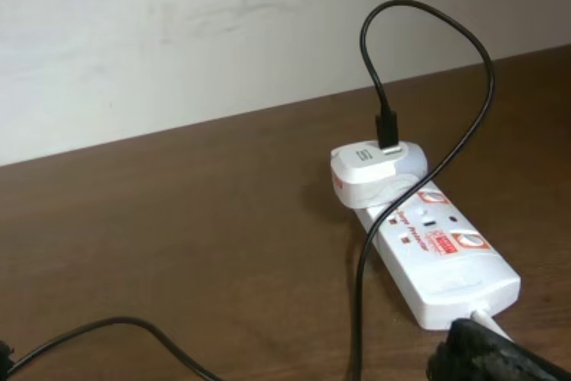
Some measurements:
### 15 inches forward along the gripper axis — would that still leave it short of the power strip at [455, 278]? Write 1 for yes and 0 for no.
0

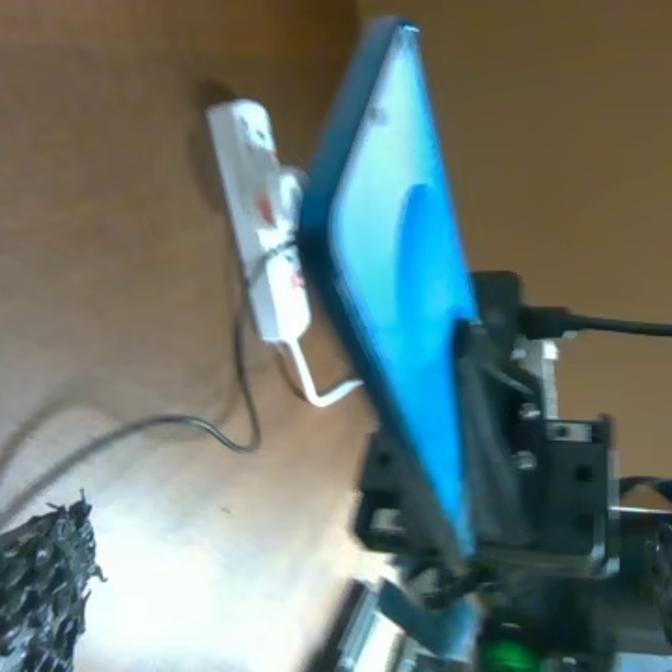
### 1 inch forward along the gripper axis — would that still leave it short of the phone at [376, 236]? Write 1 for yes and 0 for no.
1

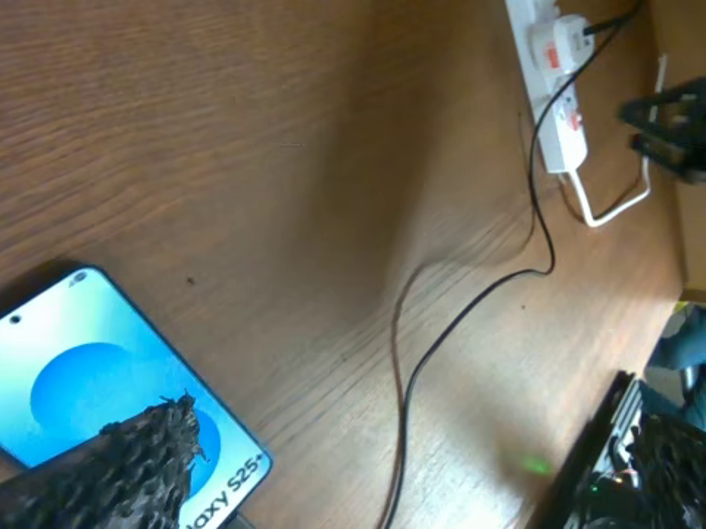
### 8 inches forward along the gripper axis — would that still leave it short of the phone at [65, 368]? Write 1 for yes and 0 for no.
0

